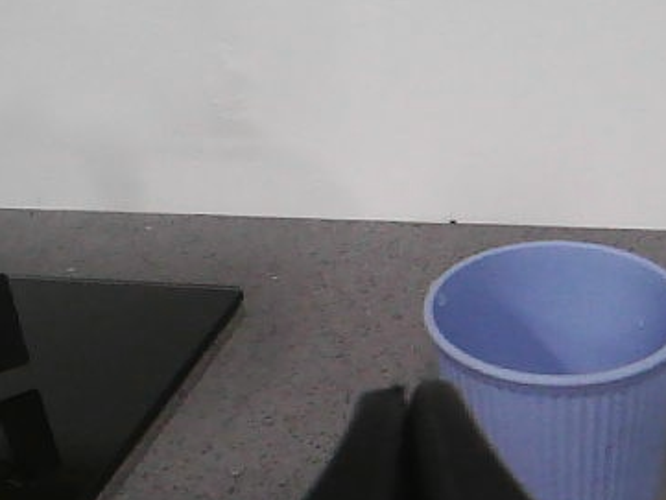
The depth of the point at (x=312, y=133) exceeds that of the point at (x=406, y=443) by 48.1 cm.
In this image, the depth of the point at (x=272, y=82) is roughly 56.9 cm.
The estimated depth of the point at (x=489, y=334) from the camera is 31.6 cm.
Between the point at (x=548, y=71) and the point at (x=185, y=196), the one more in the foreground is the point at (x=548, y=71).
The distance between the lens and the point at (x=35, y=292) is 54.0 cm.
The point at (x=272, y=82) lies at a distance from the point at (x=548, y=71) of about 17.3 cm.
